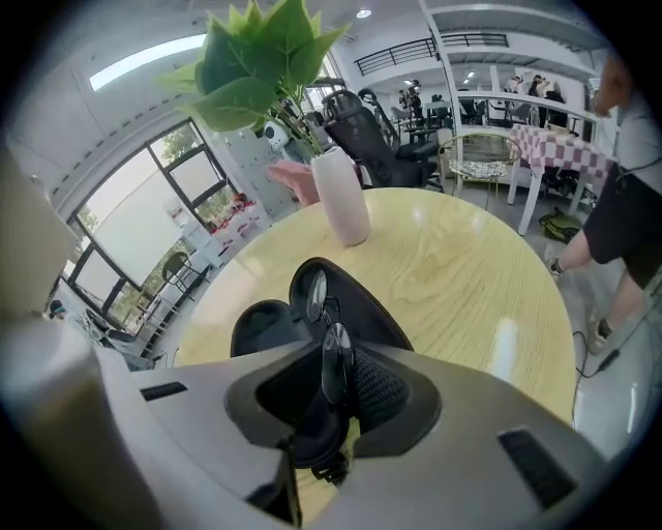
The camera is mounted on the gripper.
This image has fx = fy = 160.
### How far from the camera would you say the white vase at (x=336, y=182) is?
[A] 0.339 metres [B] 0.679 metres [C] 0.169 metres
C

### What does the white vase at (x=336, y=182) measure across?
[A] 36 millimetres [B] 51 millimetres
B

